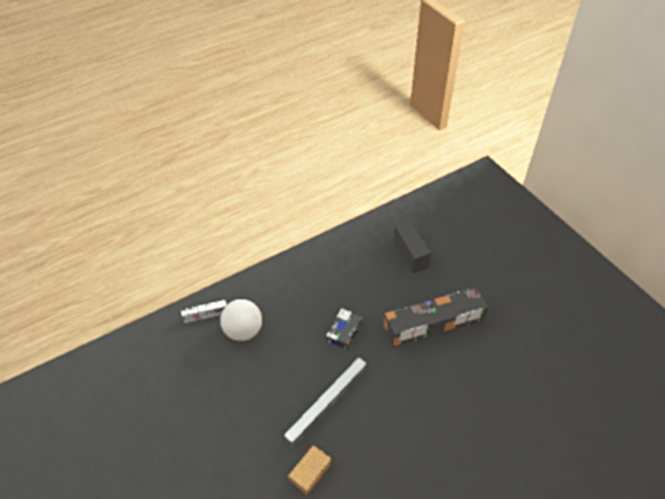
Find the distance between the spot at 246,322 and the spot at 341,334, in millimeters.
156 mm
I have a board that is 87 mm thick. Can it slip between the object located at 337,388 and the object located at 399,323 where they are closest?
No
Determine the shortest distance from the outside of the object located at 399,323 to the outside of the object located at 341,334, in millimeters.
37 mm
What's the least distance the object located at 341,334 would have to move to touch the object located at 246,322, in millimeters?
109 mm
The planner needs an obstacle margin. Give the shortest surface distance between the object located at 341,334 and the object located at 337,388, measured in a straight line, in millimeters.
32 mm
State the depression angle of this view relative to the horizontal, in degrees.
51 degrees
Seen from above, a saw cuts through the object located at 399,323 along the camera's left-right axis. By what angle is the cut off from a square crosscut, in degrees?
73 degrees
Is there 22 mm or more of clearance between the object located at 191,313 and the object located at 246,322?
No
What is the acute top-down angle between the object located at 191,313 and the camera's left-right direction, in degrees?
15 degrees
